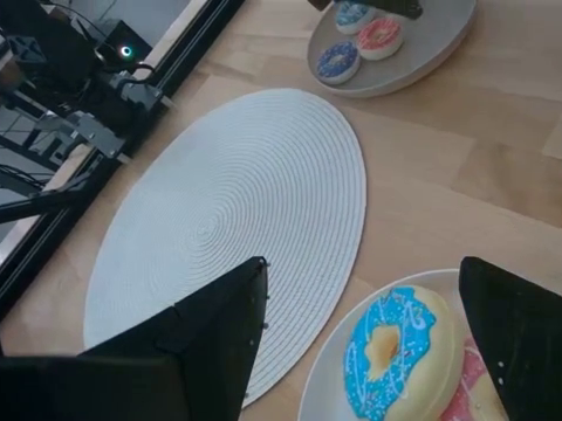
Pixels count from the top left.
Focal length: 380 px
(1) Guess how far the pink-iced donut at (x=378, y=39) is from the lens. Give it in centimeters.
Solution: About 37.9 cm.
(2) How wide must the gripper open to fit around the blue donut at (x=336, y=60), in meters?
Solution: Something like 0.047 m.
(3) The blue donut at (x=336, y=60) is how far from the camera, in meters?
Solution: Looks like 0.405 m.
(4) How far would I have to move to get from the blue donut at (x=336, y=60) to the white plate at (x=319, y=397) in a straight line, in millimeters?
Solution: Straight line: 325 mm.
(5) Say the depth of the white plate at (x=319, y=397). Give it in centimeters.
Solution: It's 25.6 cm away.
